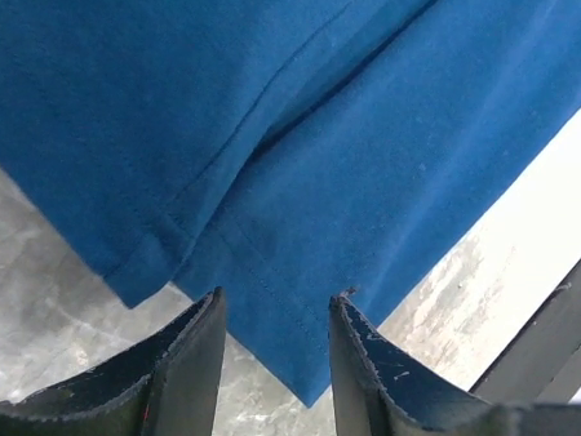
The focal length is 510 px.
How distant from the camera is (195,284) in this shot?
6.42 inches

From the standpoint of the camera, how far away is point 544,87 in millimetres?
222

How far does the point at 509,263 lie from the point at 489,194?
0.225ft

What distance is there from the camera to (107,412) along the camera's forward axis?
0.207ft

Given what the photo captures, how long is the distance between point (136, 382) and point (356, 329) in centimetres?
5.0

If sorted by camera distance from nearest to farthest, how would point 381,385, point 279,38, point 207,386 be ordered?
point 381,385 < point 207,386 < point 279,38

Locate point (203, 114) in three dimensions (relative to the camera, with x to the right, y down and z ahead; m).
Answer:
(-0.023, -0.028, 0.138)

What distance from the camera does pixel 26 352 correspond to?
0.147 m

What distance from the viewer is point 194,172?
5.55 inches

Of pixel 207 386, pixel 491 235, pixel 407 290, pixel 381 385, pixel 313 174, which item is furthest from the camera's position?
pixel 491 235

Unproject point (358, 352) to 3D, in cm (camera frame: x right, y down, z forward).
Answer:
(1.3, 2.6, 9.7)

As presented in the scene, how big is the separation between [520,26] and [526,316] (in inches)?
7.16

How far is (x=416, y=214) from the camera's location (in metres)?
0.202

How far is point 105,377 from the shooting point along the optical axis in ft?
0.274

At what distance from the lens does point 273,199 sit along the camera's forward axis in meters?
0.164

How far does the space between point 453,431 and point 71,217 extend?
118 mm

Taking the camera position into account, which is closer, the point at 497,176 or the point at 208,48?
the point at 208,48

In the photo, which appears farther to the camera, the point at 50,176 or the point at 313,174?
the point at 313,174

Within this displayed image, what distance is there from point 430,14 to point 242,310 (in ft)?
0.395

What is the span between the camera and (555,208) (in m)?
0.280

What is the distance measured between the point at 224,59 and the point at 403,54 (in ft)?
0.225

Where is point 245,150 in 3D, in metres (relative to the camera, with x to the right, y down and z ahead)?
(-0.013, -0.019, 0.148)

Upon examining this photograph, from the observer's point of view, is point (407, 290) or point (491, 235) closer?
point (407, 290)
